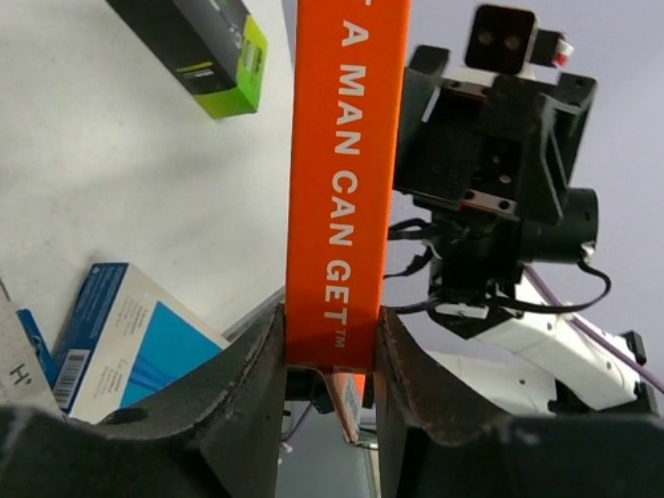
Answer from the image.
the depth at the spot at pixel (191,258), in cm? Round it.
52
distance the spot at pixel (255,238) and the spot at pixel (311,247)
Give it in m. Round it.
0.53
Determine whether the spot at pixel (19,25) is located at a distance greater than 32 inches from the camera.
no
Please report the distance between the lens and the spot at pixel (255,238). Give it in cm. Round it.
65
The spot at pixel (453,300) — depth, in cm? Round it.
40
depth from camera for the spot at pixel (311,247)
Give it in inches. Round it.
5
